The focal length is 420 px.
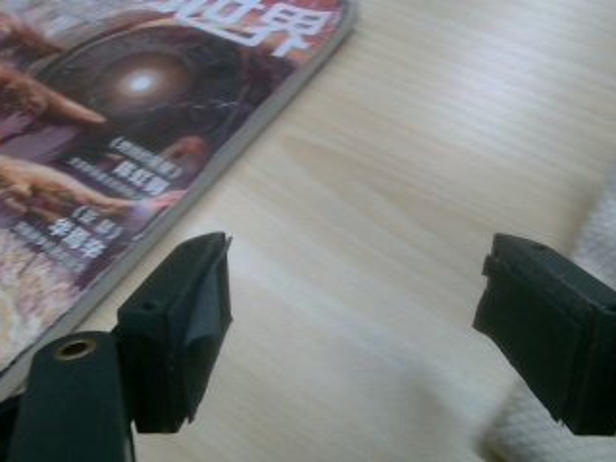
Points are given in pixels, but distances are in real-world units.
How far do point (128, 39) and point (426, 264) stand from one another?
190 millimetres

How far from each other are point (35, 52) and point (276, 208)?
160 mm

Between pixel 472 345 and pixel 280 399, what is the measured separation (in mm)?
68

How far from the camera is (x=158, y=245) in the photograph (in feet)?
0.530

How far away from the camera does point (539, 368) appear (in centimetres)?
7.6

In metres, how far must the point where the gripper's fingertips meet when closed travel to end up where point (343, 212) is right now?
0.060

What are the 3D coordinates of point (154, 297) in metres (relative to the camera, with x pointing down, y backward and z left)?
(0.011, -0.069, 0.025)

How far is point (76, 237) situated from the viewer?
159mm

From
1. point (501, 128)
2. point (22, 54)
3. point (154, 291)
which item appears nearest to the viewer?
point (154, 291)

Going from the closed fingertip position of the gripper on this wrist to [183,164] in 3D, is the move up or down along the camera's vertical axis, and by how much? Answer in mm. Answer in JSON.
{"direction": "up", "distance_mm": 34}

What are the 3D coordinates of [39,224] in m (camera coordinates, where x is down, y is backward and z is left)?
(-0.003, -0.163, 0.103)

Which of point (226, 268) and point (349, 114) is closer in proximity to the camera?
point (226, 268)

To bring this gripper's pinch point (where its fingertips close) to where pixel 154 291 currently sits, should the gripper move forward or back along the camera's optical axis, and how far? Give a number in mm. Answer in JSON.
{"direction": "back", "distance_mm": 41}

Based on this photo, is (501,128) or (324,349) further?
(501,128)

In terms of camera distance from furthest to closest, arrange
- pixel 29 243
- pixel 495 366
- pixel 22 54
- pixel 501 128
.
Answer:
1. pixel 22 54
2. pixel 501 128
3. pixel 29 243
4. pixel 495 366

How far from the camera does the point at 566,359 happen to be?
0.227 feet

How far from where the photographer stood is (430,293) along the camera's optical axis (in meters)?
0.152

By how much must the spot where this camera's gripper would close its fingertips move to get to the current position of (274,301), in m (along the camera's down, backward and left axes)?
(0.019, -0.038, 0.024)

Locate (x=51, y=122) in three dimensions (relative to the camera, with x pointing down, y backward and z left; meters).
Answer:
(-0.049, -0.192, 0.116)

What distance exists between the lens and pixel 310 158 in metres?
0.186

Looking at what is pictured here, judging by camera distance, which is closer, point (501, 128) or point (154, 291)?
point (154, 291)

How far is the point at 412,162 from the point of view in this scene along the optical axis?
0.183m

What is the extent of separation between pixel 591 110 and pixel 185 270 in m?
0.211

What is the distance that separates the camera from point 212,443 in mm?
127

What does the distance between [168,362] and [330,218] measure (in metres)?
0.111

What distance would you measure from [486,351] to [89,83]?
211mm

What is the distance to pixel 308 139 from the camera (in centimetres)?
19.2
